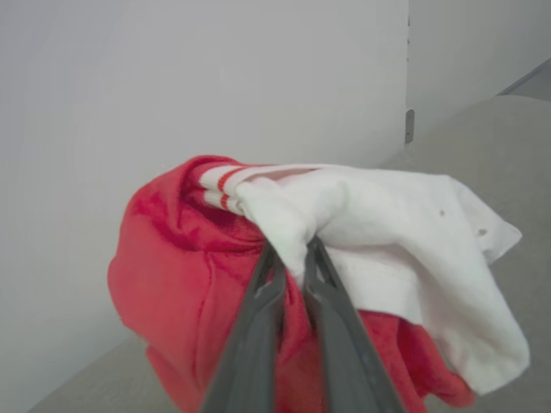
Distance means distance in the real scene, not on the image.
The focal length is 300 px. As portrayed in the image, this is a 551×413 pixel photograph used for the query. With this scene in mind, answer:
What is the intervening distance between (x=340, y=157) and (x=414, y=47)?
0.943ft

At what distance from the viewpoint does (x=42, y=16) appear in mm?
298

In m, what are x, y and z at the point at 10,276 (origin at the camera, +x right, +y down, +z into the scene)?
(-0.356, 0.094, 0.414)

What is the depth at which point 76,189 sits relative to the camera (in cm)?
40.3

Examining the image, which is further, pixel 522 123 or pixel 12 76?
pixel 522 123

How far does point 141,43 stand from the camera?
13.97 inches

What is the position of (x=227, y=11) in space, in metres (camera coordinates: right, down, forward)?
(-0.062, -0.255, 0.384)

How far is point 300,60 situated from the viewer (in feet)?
1.549

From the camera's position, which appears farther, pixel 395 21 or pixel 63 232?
pixel 395 21

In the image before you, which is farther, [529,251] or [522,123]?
[522,123]

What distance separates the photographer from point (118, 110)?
0.380 m

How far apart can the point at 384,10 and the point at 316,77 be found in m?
0.176

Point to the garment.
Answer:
[176,274]

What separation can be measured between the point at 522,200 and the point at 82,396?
62.1 centimetres

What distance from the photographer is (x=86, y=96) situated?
1.166 ft

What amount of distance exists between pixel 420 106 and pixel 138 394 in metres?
0.782

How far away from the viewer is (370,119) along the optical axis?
0.622m

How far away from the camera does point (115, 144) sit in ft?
1.306
